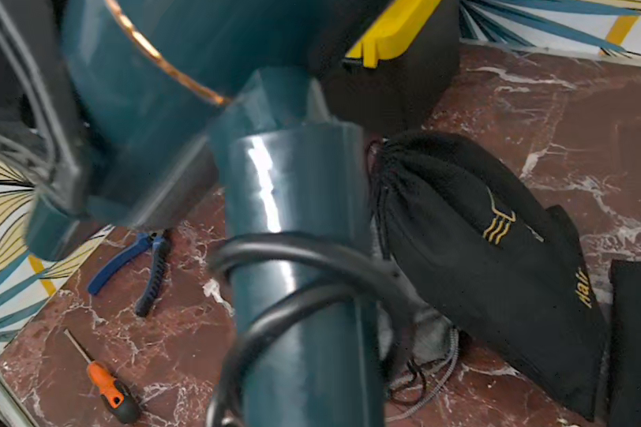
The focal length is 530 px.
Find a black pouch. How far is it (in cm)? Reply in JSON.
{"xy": [485, 252], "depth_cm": 39.5}
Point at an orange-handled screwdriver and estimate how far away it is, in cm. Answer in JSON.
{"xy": [122, 406], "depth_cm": 57.6}
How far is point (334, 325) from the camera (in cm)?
10.9
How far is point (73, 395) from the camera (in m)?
0.651
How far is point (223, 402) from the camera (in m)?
0.121
